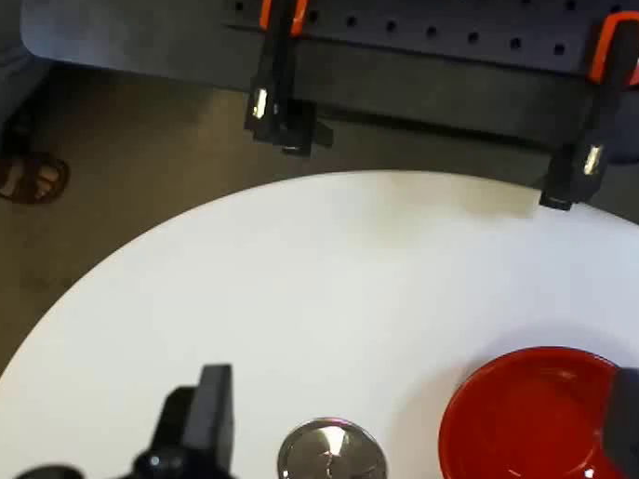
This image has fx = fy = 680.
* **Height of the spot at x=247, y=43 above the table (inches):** 1.6
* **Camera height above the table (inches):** 22.4
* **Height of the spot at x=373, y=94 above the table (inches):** 2.2
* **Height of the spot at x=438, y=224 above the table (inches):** 0.0
